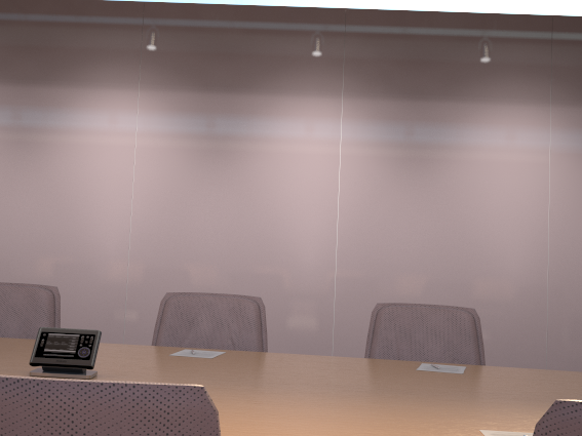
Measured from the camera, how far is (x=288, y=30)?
6895 mm

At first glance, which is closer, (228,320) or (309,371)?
(309,371)

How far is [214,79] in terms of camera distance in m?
6.89

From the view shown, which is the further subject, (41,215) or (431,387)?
(41,215)

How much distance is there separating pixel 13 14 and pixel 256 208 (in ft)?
7.93

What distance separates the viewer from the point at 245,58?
22.6 ft

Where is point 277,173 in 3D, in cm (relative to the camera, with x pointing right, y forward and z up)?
(-10, 685, 33)

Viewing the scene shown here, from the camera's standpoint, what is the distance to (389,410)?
8.14 ft

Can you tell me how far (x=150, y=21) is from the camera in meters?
6.91

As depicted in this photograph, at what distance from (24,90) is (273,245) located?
2.26m

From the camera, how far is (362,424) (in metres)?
2.26

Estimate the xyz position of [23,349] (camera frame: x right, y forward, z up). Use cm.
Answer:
(-101, 341, -49)

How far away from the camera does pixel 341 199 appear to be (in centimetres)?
684

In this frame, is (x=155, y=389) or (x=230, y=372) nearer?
(x=155, y=389)

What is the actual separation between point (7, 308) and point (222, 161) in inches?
114

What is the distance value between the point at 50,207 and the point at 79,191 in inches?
9.9

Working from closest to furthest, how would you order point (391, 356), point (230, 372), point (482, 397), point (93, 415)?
point (93, 415) < point (482, 397) < point (230, 372) < point (391, 356)

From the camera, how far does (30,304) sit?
4.21m

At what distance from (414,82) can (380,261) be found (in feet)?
4.49

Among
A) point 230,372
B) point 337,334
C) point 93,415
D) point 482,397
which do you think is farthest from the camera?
point 337,334

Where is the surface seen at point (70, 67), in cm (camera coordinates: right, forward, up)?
(-170, 690, 116)

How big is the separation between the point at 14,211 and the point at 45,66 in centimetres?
114

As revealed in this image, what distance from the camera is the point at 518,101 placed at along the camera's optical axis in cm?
686
